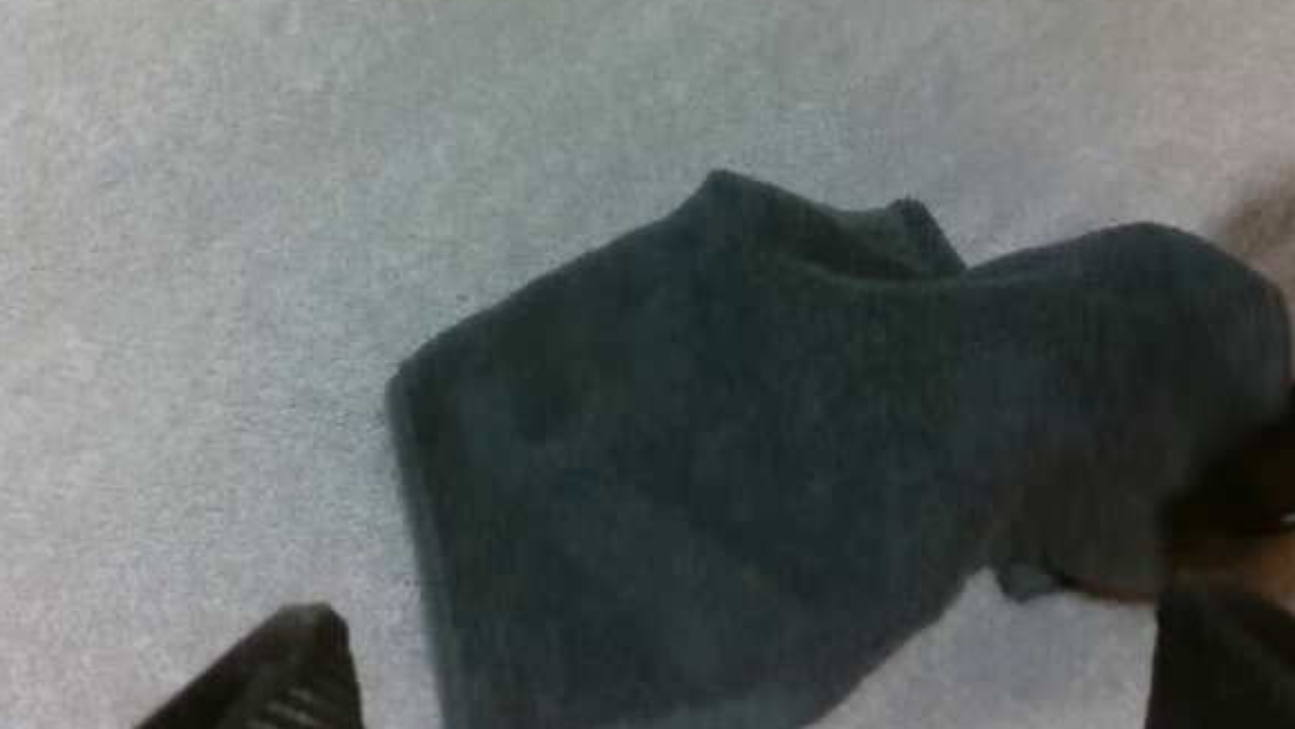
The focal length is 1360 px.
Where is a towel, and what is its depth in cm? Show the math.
Position in the image: (806, 484)
Endpoints: (410, 523), (1289, 348)
Size in pixels = √((1289 - 410)² + (523 - 348)²) = 896 px
Actual size ≈ 27.4 cm
Depth = focal length × actual size / size in pixels = 1360 × 27.4 / 896 = 41.6 cm
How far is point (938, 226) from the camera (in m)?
0.469
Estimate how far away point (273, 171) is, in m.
0.490
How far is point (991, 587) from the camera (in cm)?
42.2
